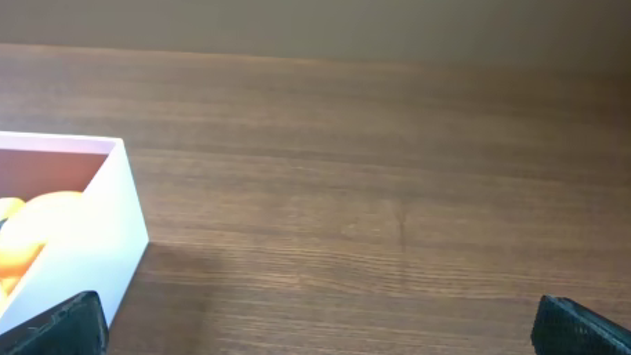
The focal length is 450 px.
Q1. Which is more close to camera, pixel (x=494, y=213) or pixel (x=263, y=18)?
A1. pixel (x=494, y=213)

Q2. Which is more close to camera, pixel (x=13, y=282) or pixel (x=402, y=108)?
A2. pixel (x=13, y=282)

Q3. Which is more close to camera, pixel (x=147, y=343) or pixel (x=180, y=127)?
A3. pixel (x=147, y=343)

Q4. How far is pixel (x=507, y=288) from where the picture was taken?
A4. 31.9 centimeters

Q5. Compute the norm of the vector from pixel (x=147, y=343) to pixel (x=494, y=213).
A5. 28.3 centimeters

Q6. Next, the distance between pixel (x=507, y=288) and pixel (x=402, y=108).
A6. 25.9 centimeters

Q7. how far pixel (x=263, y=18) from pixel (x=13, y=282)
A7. 44.9 centimeters

